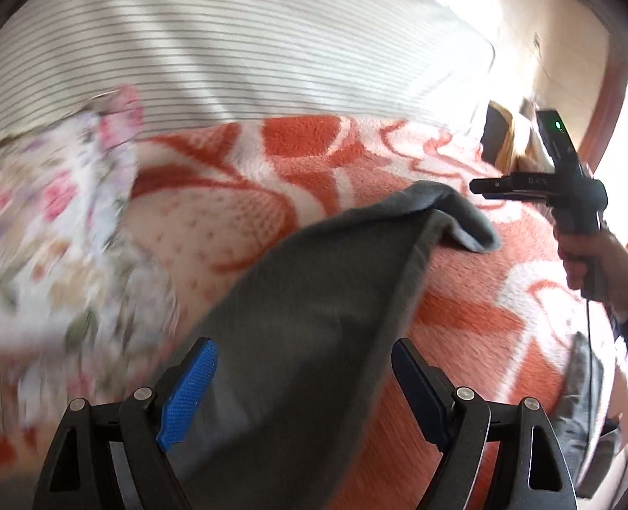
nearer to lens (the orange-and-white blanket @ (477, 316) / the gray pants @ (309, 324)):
gray pants
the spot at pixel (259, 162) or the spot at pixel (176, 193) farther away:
spot at pixel (259, 162)
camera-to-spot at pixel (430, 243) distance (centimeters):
21.8
